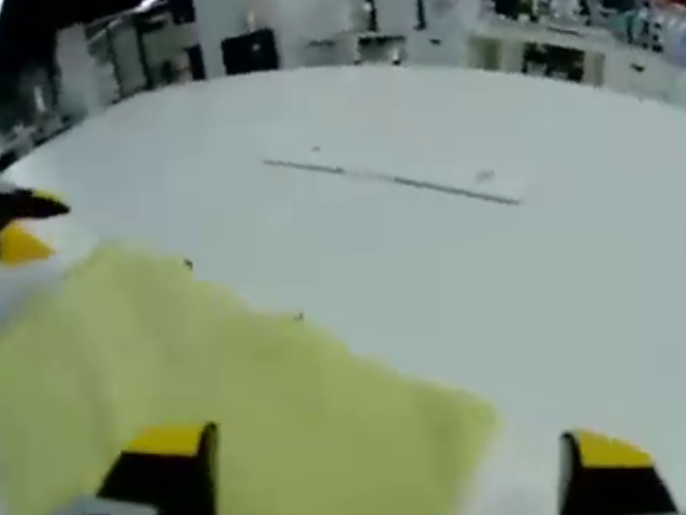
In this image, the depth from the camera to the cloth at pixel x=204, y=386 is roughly 18.2 cm.
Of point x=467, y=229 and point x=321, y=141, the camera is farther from point x=321, y=141.
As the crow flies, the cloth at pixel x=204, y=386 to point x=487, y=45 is 257.2 cm.
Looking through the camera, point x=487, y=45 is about 206.4 cm away.
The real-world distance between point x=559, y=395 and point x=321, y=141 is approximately 40.2 cm.
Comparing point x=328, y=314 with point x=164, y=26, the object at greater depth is point x=164, y=26.
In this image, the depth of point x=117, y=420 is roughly 16.6 cm.
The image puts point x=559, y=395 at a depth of 15.0 cm.
